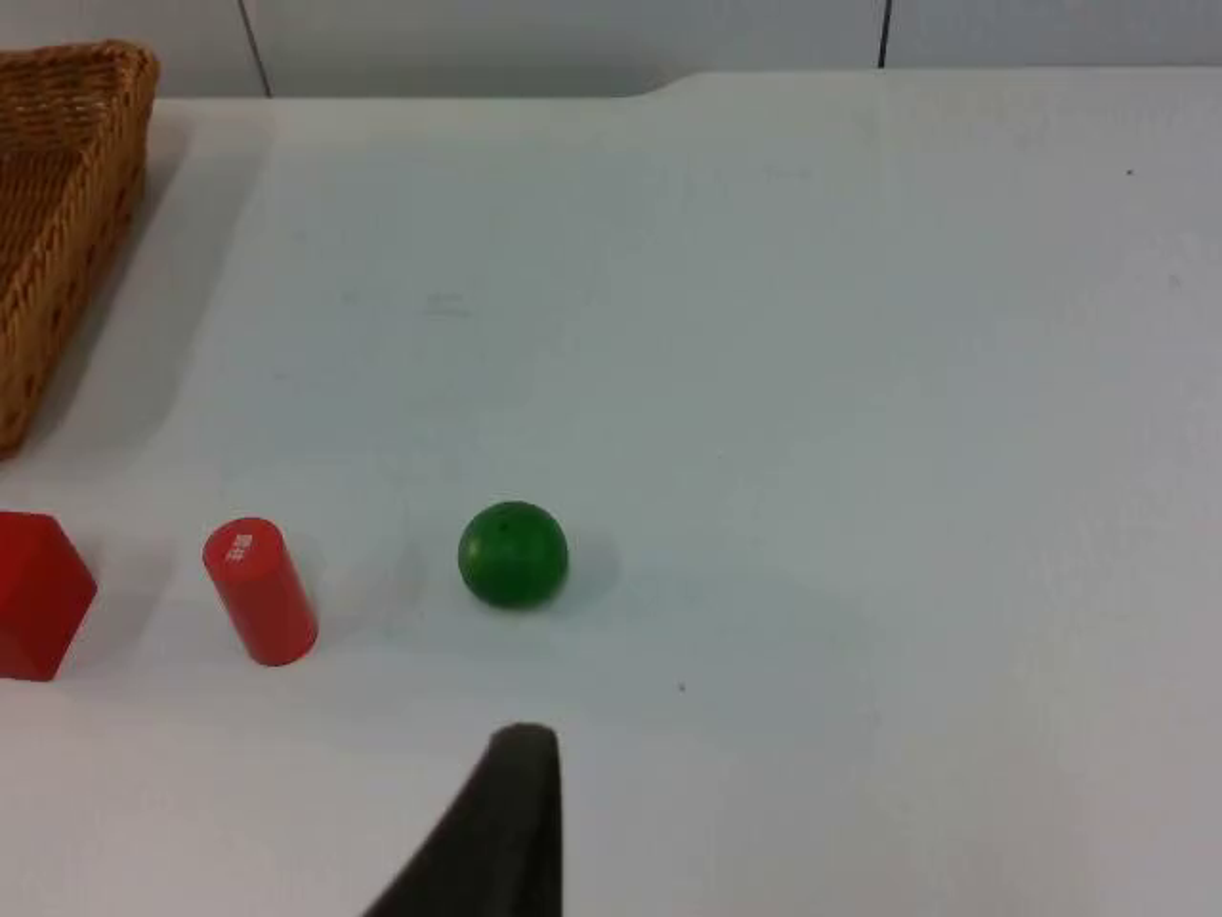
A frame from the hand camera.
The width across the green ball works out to forty-three millimetres.
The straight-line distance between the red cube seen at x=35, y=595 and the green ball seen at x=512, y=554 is one hundred eighty-one millimetres.
